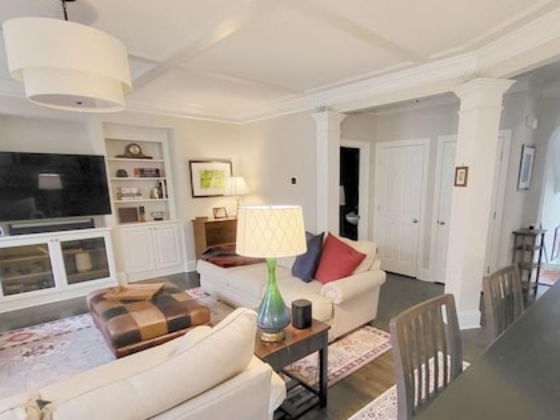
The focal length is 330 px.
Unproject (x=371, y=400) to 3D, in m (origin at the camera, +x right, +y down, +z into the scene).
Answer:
(0.61, 1.26, 1.96)

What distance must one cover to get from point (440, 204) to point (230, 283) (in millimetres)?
2935

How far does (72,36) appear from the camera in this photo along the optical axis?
194 cm

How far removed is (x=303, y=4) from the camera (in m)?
2.19

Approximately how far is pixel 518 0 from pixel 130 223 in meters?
4.98

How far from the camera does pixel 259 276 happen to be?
10.9ft

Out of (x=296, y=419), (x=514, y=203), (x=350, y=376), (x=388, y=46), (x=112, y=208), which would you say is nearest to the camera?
(x=296, y=419)

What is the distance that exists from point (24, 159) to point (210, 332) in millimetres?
3945

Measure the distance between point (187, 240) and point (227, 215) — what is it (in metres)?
0.78

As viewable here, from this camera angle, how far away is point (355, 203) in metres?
5.88

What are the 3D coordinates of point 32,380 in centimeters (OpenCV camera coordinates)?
(-181, 129, 252)

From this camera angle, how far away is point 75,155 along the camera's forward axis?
14.5 ft

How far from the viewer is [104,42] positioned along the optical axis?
2.04m

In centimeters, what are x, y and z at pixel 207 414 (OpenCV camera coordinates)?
(-26, 75, 116)

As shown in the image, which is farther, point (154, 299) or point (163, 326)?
point (154, 299)

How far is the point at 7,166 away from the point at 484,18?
15.8 ft

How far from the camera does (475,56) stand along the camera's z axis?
2.77 metres

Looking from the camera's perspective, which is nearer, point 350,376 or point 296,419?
point 296,419

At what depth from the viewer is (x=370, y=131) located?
498 centimetres

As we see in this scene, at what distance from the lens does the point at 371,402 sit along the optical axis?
195 cm

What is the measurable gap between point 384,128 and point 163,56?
312 cm

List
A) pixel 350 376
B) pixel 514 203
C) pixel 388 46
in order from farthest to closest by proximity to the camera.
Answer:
pixel 514 203 → pixel 388 46 → pixel 350 376

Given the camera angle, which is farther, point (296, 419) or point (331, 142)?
point (331, 142)
